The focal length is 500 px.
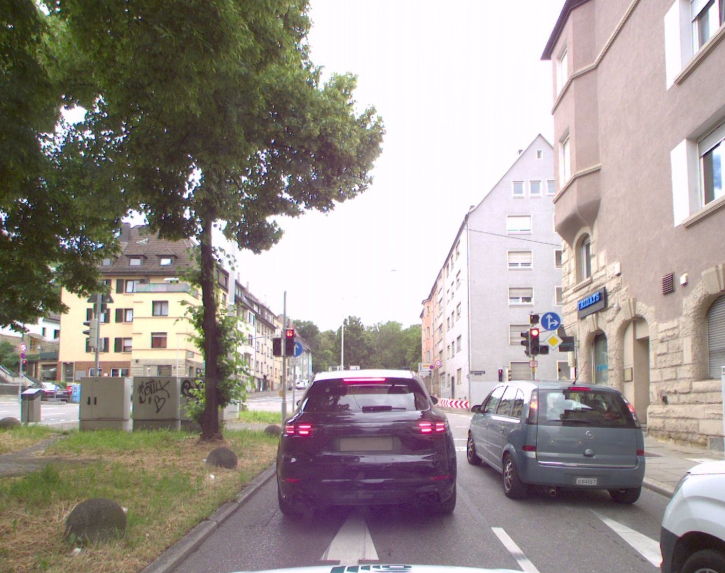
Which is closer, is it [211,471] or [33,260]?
[211,471]

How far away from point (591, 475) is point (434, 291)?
55.4 metres

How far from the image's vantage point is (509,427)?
6.57m

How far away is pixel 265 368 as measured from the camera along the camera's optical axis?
3102 inches

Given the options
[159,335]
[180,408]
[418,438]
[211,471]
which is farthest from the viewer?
[159,335]

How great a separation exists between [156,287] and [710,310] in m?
46.4

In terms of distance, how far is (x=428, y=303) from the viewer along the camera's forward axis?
65498mm

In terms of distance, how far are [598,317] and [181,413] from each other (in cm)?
1230

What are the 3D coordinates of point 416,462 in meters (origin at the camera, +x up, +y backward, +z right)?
(-1.76, -4.85, 0.55)

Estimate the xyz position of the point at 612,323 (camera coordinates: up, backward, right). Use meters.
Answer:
(-1.09, -14.39, 7.20)

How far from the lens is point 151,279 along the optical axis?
2037 inches

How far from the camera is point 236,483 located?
6557 millimetres

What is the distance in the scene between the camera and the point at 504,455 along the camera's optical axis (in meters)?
6.53

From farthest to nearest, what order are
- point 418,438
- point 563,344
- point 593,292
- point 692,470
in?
point 563,344 → point 593,292 → point 418,438 → point 692,470

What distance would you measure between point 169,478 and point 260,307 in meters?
74.0

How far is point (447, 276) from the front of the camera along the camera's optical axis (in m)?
50.4

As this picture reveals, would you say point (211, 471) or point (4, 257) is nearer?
point (211, 471)

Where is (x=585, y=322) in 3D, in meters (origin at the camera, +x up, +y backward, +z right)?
(-1.17, -16.10, 7.20)

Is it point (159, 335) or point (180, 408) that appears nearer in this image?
point (180, 408)

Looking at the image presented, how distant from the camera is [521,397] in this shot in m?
6.49

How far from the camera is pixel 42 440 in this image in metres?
10.5

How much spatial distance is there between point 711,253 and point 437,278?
1781 inches

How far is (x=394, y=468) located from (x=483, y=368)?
106ft
